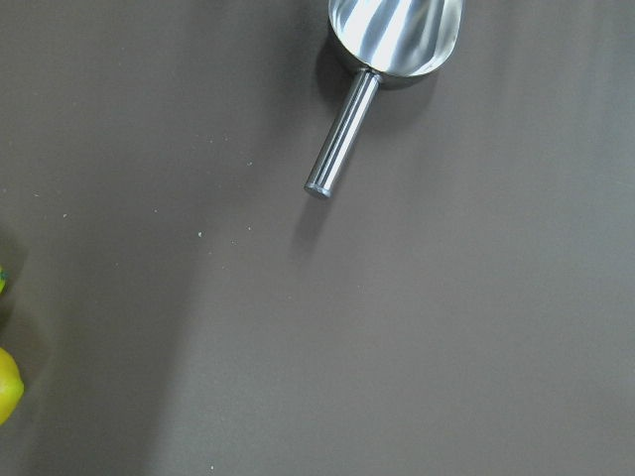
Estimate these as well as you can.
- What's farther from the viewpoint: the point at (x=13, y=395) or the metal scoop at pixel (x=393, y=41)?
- The metal scoop at pixel (x=393, y=41)
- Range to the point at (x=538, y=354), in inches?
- About 14.8 inches
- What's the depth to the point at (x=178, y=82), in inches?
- About 13.6 inches
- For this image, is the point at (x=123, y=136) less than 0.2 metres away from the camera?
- Nope
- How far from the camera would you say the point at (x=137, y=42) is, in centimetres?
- About 34.3 centimetres
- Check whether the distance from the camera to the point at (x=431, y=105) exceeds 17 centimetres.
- Yep
